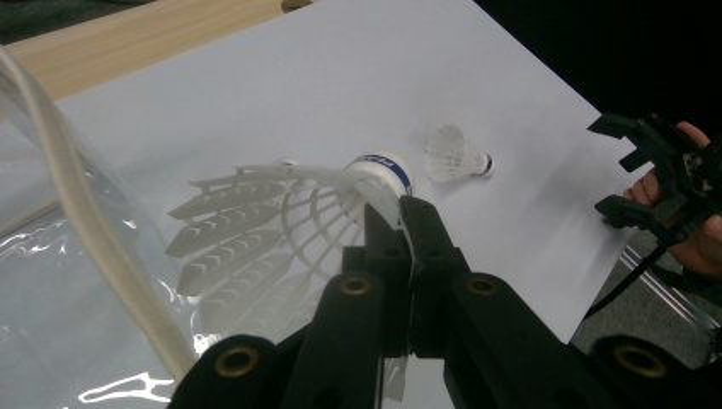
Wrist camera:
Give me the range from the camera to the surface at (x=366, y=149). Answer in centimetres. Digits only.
40.7

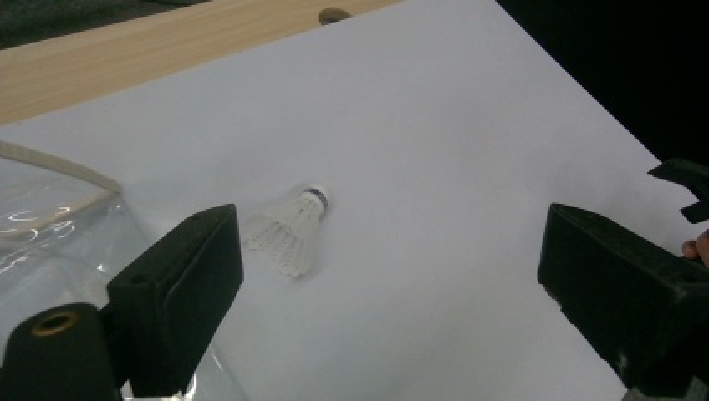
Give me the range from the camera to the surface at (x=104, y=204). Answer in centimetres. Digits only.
28.4

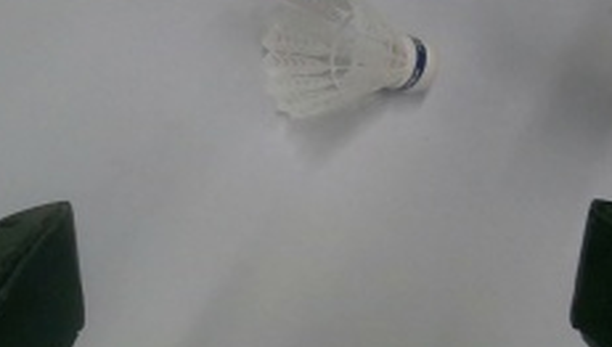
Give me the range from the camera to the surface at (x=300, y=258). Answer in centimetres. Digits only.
22.7

